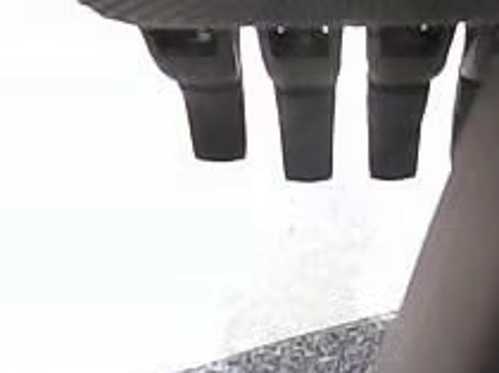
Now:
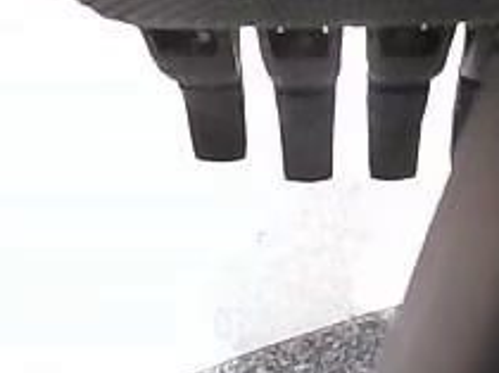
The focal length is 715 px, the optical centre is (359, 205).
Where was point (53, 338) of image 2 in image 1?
[87, 318]
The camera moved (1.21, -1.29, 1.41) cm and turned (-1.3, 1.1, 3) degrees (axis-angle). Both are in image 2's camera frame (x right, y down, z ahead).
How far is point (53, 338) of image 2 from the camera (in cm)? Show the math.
Match in image 1: (87, 318)
Lens distortion: small
With the camera's turn undone = (87, 318) rotated by (1.3, -1.1, -3) degrees = (78, 317)
Shift in x = 78 - 53 = 25 px
Pixels from centre = 78 - 359 = -281 px
Depth = (focal length · move right - pixels from centre · move ahead) / shift = (715 · 1.21 - (-281) · 1.41) / 25 = (865.15 - (-396.21)) / 25 = 1261.36 / 25 = 50.5 cm
